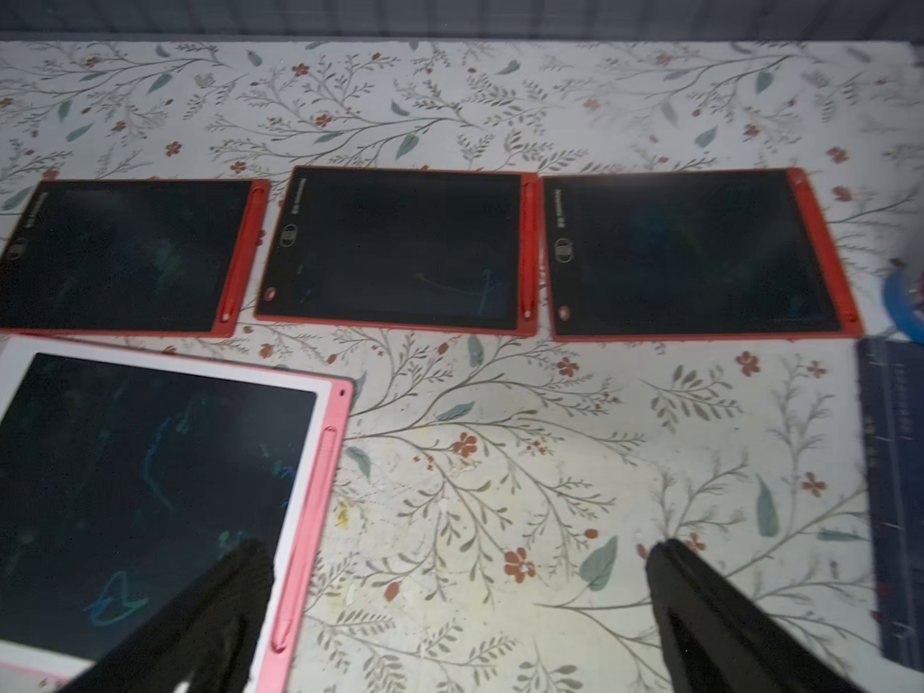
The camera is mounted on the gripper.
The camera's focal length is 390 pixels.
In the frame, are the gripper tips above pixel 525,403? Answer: no
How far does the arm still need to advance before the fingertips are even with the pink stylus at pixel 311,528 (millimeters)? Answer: 109 millimeters
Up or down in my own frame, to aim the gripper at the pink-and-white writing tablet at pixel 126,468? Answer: down
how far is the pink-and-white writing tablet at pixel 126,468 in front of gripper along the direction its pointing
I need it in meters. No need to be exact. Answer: 0.13 meters
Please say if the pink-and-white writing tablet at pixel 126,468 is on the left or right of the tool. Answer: left
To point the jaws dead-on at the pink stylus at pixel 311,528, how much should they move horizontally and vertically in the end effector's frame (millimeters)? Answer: left by 100 millimeters / down by 124 millimeters
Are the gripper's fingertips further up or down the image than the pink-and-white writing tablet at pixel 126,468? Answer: down
